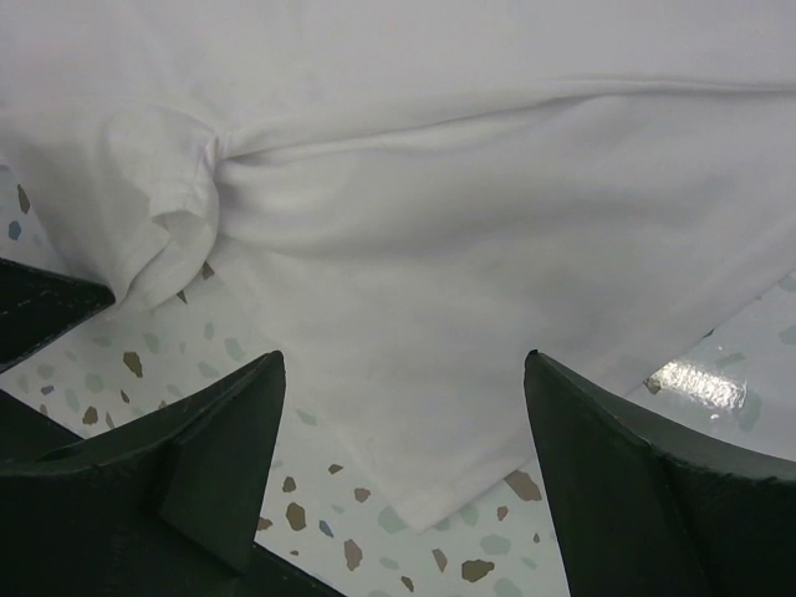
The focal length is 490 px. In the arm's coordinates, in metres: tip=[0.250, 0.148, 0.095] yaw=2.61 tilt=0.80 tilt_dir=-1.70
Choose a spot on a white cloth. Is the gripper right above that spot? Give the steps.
White cloth: at (443, 187)
Where the gripper would land: (474, 317)
Error right in the image ~ -0.015 m
Error up in the image ~ 0.059 m
Image right, in the arm's axes = (cos(yaw), sin(yaw)) = (cos(2.61), sin(2.61)) = (-0.862, 0.507)
Image up, in the arm's axes = (-sin(yaw), cos(yaw)) = (-0.507, -0.862)
Move = error right * image right + error up * image up = -0.015 * (-0.862, 0.507) + 0.059 * (-0.507, -0.862) = (-0.017, -0.058) m
Goal = tip + move = (0.250, 0.148) + (-0.017, -0.058) = (0.233, 0.090) m
Distance to move = sqrt((-0.017)**2 + (-0.058)**2) = 0.060 m
Lined up (within 0.02 m)? 0.060 >= 0.02, so no
